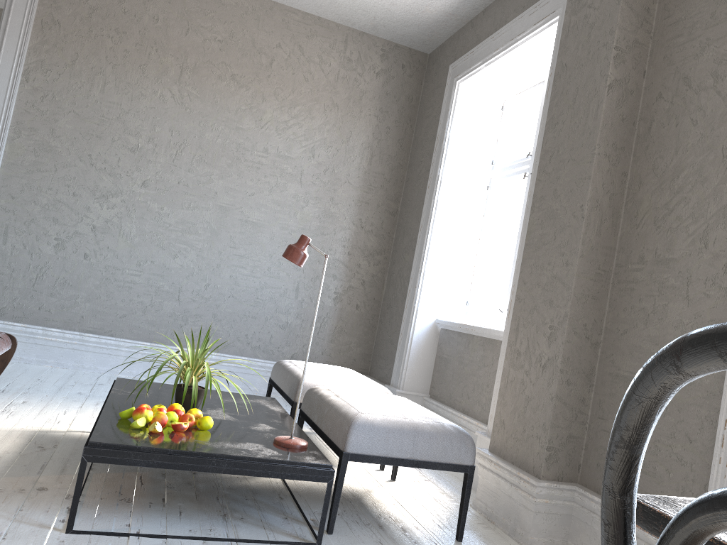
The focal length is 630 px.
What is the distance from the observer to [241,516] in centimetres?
244

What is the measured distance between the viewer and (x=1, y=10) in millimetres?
6715

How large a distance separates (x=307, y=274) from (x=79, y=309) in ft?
5.92

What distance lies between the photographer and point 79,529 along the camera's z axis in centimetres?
206

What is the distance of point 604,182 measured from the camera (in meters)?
2.83

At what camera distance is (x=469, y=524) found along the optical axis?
2.87 meters

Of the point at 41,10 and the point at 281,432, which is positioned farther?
the point at 41,10

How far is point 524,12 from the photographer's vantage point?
4108 mm

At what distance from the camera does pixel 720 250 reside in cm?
232

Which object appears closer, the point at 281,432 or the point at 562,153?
the point at 281,432

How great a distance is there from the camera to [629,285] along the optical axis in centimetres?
273

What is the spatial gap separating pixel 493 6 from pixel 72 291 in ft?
12.7

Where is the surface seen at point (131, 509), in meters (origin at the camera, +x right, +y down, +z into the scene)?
(-0.95, 0.87, 2.30)

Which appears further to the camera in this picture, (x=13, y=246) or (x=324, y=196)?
(x=324, y=196)

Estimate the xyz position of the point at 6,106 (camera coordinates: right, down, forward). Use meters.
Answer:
(-2.85, -1.23, 4.66)

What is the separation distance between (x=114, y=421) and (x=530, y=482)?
67.1 inches

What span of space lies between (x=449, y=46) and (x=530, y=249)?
9.47 feet

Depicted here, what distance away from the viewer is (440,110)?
208 inches

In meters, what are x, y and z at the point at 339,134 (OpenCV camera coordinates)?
(-0.46, -1.22, 5.55)

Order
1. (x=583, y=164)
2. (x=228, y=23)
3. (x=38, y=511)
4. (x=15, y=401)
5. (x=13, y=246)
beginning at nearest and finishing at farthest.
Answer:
(x=38, y=511) → (x=583, y=164) → (x=15, y=401) → (x=13, y=246) → (x=228, y=23)

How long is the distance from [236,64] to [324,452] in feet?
10.9

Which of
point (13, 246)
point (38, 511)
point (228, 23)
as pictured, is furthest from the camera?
point (228, 23)

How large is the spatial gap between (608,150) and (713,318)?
924 millimetres
